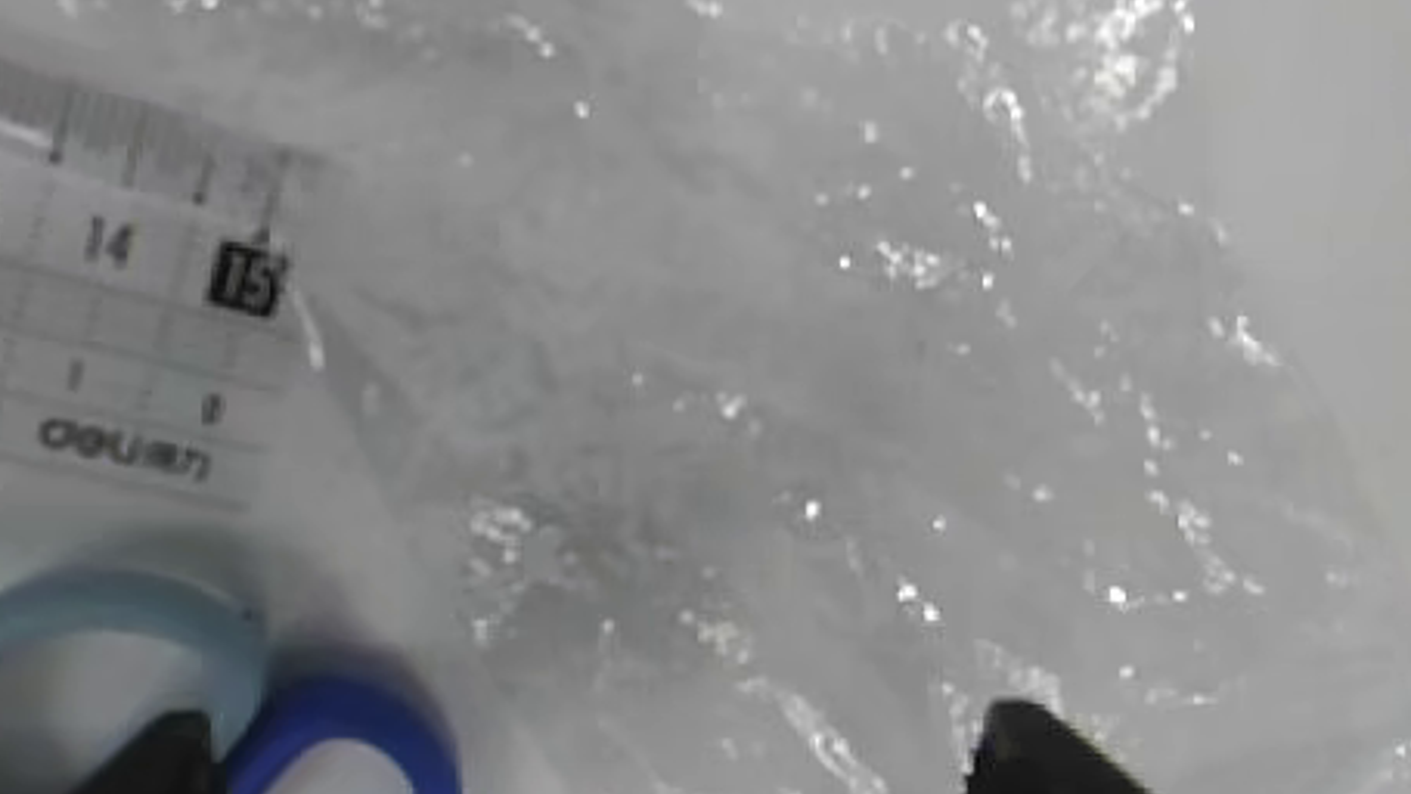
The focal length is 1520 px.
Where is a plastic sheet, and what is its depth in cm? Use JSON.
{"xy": [801, 395], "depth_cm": 13.9}
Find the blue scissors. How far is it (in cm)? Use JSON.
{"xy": [265, 730], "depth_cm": 13.7}
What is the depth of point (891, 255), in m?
0.136
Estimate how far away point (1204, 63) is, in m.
0.135
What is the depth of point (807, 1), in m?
0.126
